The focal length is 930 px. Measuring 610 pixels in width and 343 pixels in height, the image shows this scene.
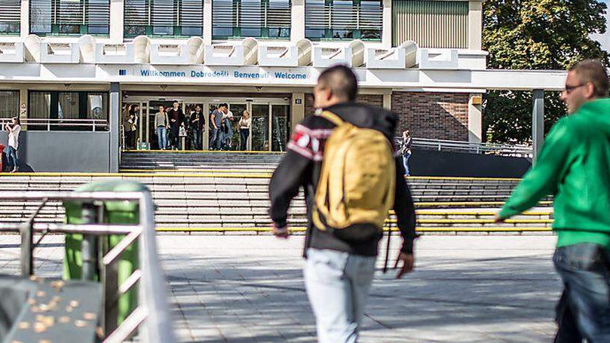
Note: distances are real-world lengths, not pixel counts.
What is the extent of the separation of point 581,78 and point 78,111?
33538 millimetres

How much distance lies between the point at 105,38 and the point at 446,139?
14726 millimetres

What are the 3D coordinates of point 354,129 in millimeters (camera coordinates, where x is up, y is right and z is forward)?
(193, 226, 4273)

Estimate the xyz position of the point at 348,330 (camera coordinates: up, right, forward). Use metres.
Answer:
(-0.72, 0.20, 4.28)

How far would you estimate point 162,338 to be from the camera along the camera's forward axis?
2.18m

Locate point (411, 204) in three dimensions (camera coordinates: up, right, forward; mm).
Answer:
(-163, 523, 4634)

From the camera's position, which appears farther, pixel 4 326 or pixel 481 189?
pixel 481 189

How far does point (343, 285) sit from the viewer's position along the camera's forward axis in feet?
14.0

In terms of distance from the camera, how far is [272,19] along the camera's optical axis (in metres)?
38.3

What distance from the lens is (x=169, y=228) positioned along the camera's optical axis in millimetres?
22040

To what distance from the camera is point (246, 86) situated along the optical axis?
35.8 m

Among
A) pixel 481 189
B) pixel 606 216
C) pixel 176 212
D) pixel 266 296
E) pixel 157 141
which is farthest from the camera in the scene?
pixel 157 141

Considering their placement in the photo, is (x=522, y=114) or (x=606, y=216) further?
(x=522, y=114)

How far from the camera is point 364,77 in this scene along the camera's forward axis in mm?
31950

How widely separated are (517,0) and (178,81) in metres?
19.5

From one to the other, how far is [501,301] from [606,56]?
38.6 meters

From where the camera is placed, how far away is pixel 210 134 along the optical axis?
36869mm

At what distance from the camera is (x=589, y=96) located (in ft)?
16.1

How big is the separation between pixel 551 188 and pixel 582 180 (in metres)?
0.17

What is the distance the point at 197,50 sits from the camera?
31343 millimetres

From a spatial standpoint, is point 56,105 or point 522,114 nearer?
point 56,105

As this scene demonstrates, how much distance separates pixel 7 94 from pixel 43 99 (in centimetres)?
138

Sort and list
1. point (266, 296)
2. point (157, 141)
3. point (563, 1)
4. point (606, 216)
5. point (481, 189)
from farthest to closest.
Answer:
point (563, 1) > point (157, 141) > point (481, 189) > point (266, 296) > point (606, 216)
